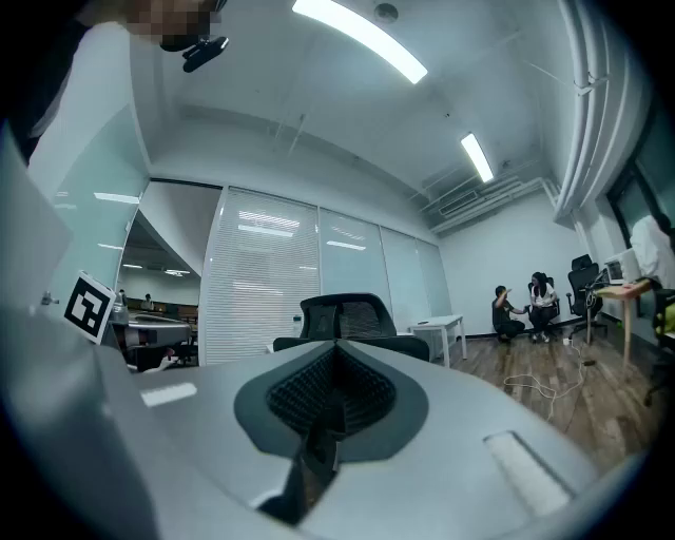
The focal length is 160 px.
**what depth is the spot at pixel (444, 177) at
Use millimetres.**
I'd say 2456 millimetres.

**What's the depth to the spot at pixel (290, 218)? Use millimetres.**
Maybe 1726 millimetres.

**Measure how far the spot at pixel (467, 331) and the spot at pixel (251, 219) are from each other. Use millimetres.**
I'd say 4386 millimetres.

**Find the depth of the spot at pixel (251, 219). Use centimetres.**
I'd estimate 148.8 centimetres.

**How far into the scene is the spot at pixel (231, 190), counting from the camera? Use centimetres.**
I'd say 143.9 centimetres.

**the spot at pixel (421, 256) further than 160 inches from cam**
No.

